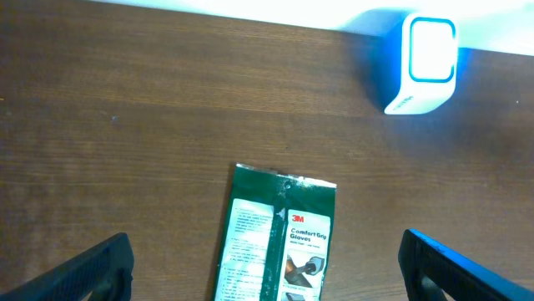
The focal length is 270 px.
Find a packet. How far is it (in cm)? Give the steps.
Position in the image: (279, 224)
Opposite edges: (224, 231), (328, 250)
Apparent size = sqrt((328 - 224)**2 + (250 - 231)**2) = 106 px
Physical size ~ 13.4 cm
Distance = focal length * physical size / apparent size = 270 * 13.4 / 106 = 34.1 cm
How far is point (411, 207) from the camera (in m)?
0.389
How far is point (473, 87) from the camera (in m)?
0.472
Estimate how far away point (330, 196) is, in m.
0.366
